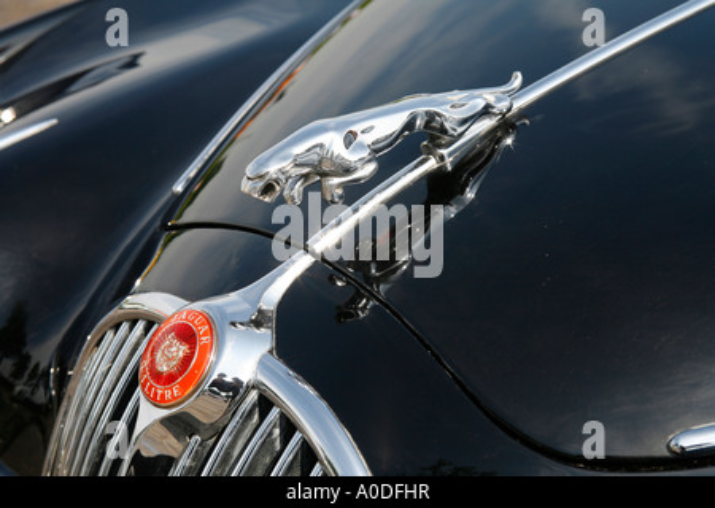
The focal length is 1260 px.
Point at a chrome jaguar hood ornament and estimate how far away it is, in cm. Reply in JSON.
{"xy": [366, 142], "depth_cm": 73.7}
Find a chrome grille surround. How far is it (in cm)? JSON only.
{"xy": [231, 450], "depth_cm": 69.9}
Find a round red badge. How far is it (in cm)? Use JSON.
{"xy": [177, 357], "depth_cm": 70.5}
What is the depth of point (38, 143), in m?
0.965
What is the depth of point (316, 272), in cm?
73.3
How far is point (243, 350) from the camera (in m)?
0.702
